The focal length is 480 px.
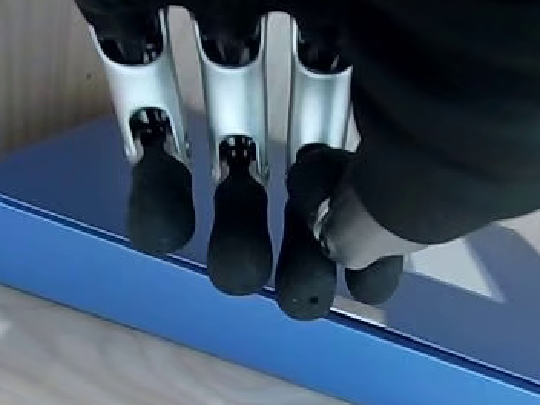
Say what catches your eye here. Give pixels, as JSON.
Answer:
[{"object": "folder", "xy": [336, 361]}]

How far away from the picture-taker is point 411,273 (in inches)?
9.26

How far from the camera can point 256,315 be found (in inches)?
7.13

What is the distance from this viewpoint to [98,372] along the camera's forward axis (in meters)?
0.155

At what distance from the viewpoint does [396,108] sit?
64 mm

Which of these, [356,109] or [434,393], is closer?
[356,109]

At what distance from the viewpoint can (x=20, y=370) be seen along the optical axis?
0.147 m

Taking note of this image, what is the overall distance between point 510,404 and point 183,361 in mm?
131

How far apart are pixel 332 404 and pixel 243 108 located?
0.386 feet

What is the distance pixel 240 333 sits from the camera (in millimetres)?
184

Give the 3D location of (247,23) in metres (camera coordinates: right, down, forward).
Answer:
(-0.004, -0.031, 0.092)

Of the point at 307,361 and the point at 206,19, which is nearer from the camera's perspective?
the point at 206,19

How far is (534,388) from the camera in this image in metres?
0.180

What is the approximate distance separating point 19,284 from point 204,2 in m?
0.145

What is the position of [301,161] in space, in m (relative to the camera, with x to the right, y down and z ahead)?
(0.008, -0.010, 0.132)

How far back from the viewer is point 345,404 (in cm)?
18.0

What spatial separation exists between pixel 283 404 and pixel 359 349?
0.123 ft

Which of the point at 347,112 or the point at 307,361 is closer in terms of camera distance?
the point at 347,112
